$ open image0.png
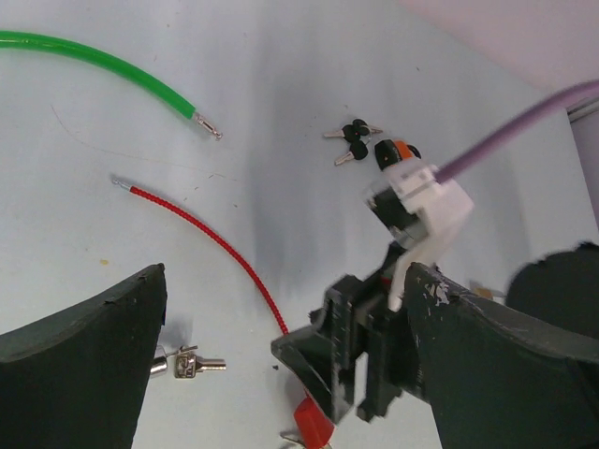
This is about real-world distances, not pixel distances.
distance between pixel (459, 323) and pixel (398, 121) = 47.5cm
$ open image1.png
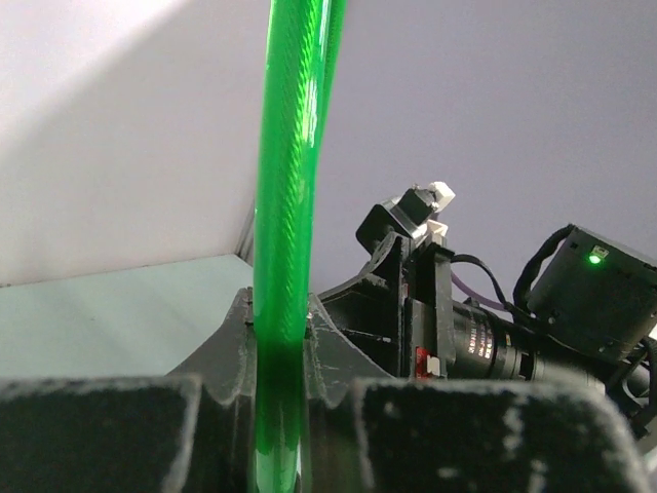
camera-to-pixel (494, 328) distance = 25.3cm
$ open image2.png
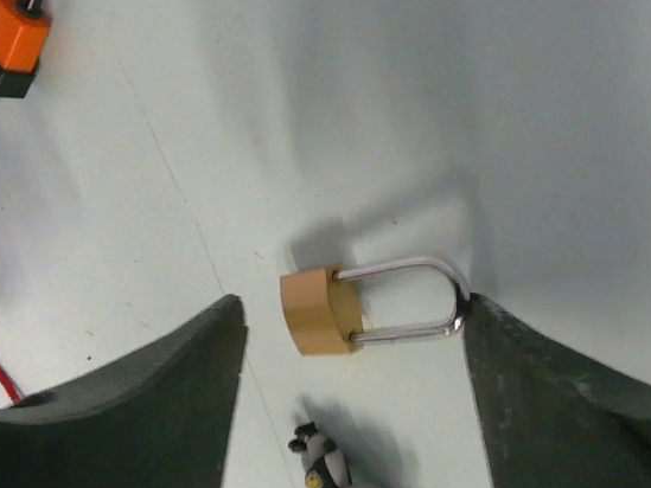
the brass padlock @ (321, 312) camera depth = 16.9cm
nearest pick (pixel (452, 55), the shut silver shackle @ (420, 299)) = pixel (452, 55)
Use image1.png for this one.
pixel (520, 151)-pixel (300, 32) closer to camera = pixel (300, 32)
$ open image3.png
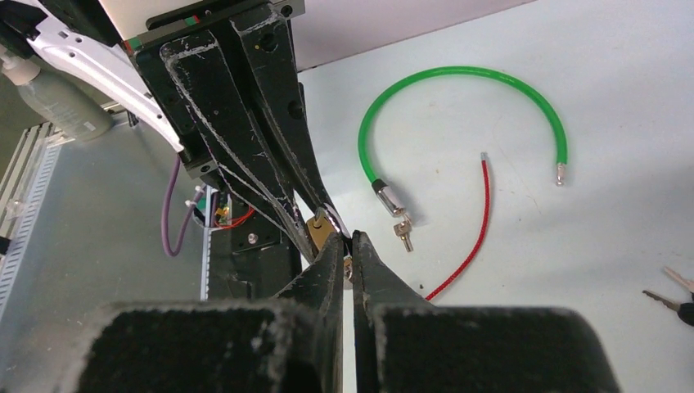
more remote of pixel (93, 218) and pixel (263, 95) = pixel (93, 218)
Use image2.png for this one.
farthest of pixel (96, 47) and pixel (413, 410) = pixel (96, 47)
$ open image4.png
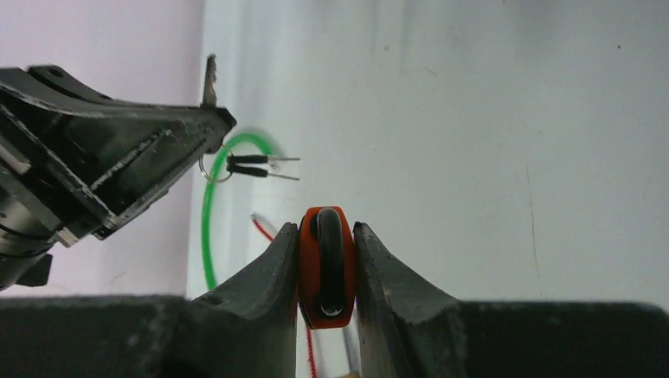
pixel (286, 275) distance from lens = 9.3cm
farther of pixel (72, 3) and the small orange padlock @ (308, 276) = pixel (72, 3)
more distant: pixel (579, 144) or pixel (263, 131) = pixel (263, 131)
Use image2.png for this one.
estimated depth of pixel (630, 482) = 5.8cm
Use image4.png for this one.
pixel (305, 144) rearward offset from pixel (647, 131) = 23.7cm
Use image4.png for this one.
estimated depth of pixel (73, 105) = 19.0cm
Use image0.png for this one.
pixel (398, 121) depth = 54.0cm
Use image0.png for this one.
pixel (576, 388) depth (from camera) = 6.2cm
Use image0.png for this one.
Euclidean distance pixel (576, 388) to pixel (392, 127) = 49.7cm
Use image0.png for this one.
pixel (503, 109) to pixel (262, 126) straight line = 49.3cm
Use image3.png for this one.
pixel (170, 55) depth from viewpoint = 13.1cm
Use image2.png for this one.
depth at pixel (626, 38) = 11.6cm
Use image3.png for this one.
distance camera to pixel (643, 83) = 49.1cm
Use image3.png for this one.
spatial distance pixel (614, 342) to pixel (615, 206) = 15.8cm
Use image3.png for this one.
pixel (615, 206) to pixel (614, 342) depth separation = 6.6cm
